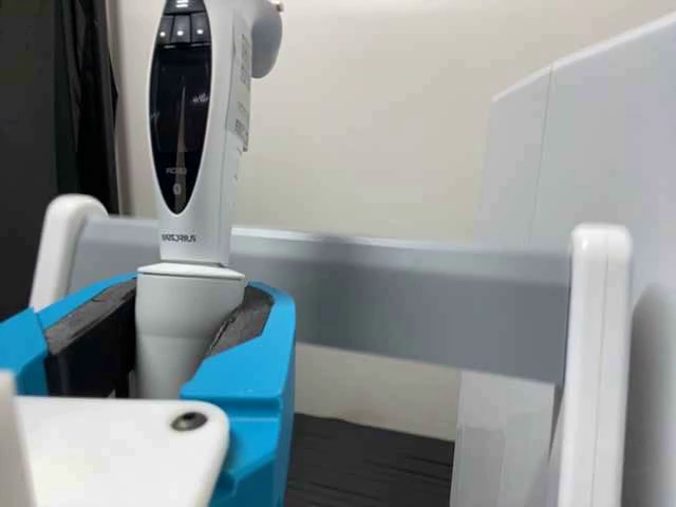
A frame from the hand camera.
> If I'm looking through this camera, how far away is the point at (662, 392)?
[A] 11 cm
[B] 19 cm
[C] 33 cm
B
> Give me the direct distance from the point at (395, 60) to the point at (465, 342).
[A] 73 cm
[B] 135 cm
A
> Is the camera more than 50 cm away from the point at (51, 95)?
[A] No
[B] Yes
B
> How far does the camera sit from the point at (125, 334)?
[A] 21 cm
[B] 11 cm
B
> Camera distance of the point at (552, 71)?
[A] 146 cm
[B] 32 cm
[C] 15 cm
[D] 68 cm
B
